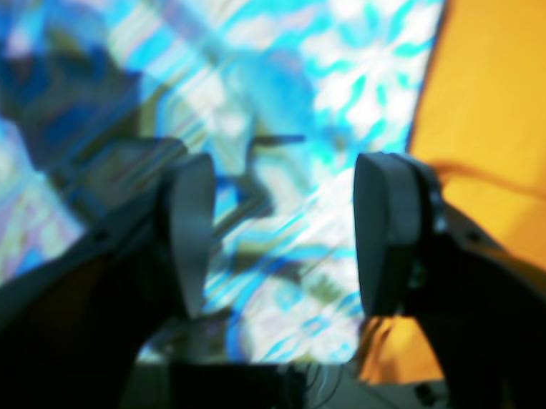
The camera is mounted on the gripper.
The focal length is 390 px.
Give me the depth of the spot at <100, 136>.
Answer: The depth is 0.148m.
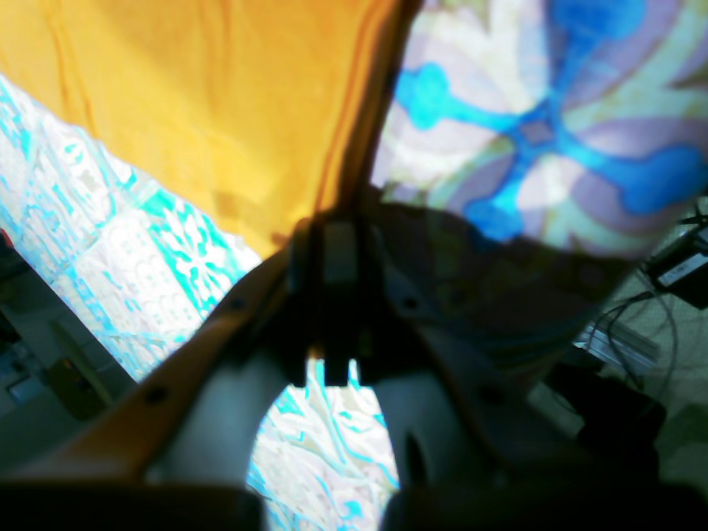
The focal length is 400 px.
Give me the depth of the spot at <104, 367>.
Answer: The depth is 1.918m.
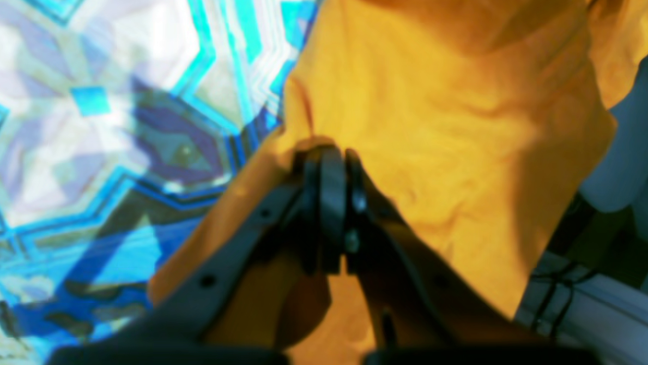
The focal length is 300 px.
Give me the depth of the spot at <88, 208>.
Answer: The depth is 0.093m.
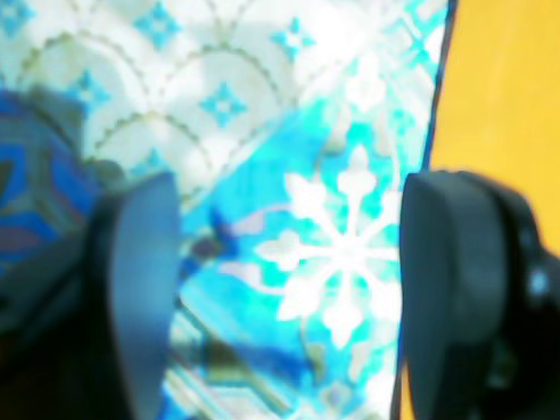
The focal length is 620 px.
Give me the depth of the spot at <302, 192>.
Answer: The depth is 0.196m.
